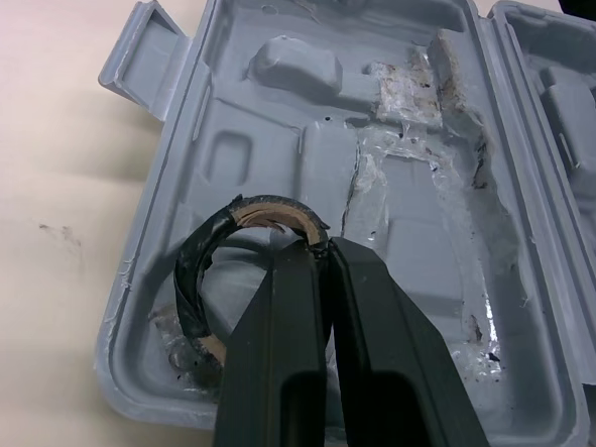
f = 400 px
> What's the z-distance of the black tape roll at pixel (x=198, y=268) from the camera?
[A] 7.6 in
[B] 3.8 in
B
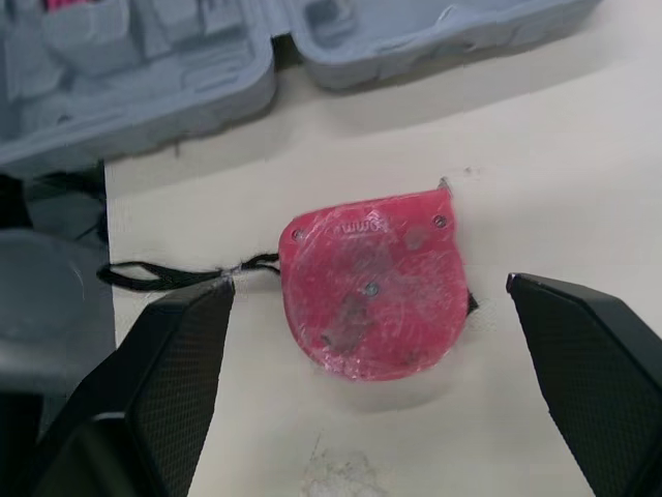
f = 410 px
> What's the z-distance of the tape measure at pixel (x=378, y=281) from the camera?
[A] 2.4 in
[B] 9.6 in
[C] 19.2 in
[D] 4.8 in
D
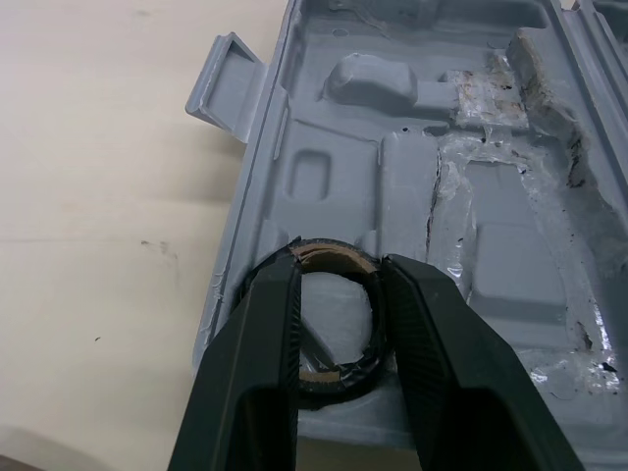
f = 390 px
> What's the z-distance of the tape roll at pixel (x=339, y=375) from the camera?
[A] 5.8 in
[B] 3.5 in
B
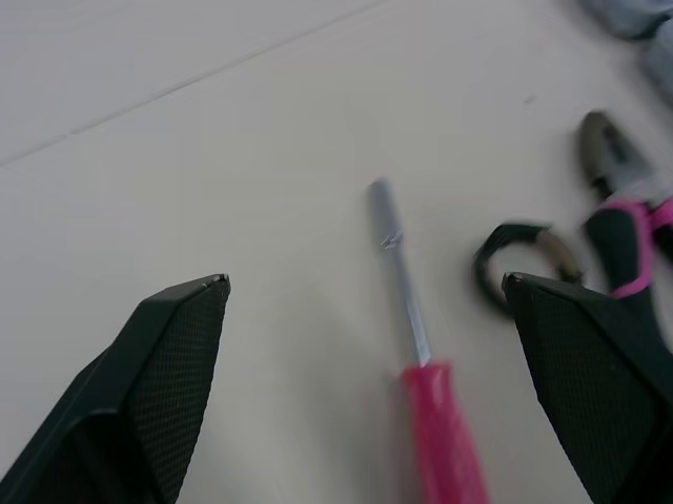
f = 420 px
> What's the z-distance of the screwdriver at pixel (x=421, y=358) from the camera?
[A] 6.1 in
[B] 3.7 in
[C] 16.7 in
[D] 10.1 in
A
